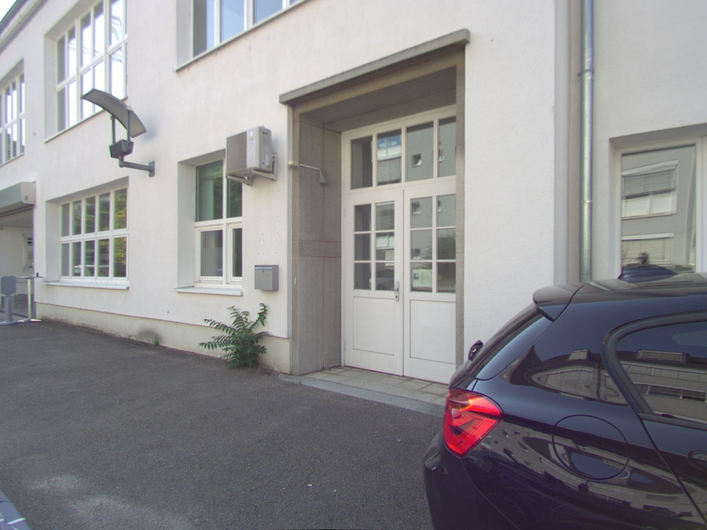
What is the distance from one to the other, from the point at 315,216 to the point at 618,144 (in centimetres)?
340

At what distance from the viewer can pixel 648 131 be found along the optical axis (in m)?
3.98

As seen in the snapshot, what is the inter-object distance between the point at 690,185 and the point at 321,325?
241 inches

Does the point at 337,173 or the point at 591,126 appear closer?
the point at 591,126

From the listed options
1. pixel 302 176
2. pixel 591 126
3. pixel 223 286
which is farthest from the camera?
pixel 223 286

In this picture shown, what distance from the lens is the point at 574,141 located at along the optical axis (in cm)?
414

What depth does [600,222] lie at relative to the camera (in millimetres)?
4044

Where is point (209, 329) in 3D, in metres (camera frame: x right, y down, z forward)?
(-2.24, 0.97, 6.71)

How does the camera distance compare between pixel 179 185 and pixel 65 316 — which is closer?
pixel 179 185

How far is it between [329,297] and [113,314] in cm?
540

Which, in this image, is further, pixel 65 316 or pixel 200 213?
pixel 65 316

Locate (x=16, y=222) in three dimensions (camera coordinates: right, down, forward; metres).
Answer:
(-11.82, -1.44, 14.81)

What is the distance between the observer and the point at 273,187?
5.79m

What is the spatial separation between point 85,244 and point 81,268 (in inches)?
22.0

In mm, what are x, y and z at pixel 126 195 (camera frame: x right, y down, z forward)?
(-5086, -1500, 9608)

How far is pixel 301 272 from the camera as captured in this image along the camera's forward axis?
5655mm

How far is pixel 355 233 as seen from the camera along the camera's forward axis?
6.09 metres

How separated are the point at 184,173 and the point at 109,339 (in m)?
3.67

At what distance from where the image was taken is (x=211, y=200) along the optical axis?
7719 mm

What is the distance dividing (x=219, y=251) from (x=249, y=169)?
2652 millimetres

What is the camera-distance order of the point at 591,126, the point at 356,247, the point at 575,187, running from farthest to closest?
the point at 356,247 → the point at 575,187 → the point at 591,126

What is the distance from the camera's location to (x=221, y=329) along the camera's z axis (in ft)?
21.5

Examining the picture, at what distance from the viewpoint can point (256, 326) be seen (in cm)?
600
